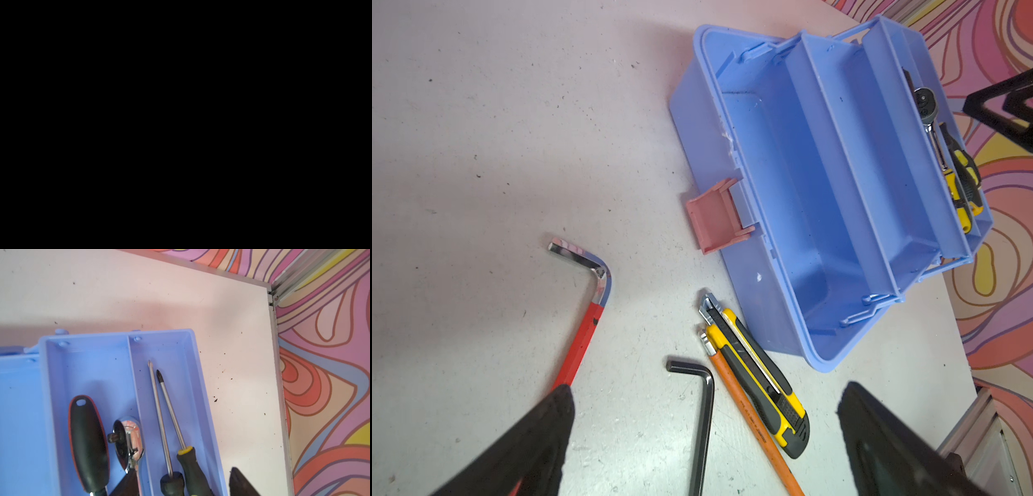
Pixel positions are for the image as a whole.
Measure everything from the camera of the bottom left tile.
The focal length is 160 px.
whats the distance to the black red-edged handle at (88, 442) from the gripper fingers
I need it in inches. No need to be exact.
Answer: 3
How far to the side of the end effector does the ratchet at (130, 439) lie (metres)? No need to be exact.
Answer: 0.04 to the left
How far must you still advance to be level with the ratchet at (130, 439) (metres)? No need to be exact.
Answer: 0.03
